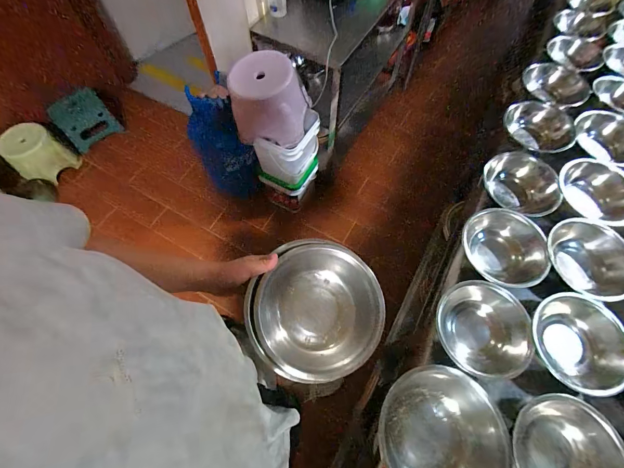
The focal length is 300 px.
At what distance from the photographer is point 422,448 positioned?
591 millimetres

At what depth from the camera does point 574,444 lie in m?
0.58

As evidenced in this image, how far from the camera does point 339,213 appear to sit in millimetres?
1703

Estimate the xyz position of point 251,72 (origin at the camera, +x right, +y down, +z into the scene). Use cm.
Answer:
(-22.4, -60.2, 113.7)

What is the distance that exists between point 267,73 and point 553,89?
970 mm

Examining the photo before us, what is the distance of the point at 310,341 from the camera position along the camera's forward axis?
0.60m

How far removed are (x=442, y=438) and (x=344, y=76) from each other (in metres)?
1.43

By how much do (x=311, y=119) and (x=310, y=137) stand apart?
0.240 ft

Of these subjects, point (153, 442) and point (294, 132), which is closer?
point (153, 442)

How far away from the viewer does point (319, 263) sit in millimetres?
611

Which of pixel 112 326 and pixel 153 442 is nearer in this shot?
pixel 153 442

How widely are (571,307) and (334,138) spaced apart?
1.22 m

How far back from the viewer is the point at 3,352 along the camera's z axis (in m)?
0.17

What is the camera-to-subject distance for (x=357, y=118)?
1.53m

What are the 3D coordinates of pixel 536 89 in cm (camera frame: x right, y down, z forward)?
(75.9, -48.7, 102.8)

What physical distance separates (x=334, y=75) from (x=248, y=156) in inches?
20.99

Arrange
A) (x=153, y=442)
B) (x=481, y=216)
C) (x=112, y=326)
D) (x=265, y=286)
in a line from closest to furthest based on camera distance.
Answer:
(x=153, y=442), (x=112, y=326), (x=265, y=286), (x=481, y=216)

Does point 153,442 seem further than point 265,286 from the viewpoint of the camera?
No

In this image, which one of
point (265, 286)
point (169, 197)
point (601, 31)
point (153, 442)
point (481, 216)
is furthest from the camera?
point (169, 197)

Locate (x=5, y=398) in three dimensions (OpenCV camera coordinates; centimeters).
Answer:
(-15.7, 8.4, 15.6)

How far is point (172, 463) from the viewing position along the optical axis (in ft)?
0.67

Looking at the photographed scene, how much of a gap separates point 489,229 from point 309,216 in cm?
109.8

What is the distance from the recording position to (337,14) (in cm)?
131.0
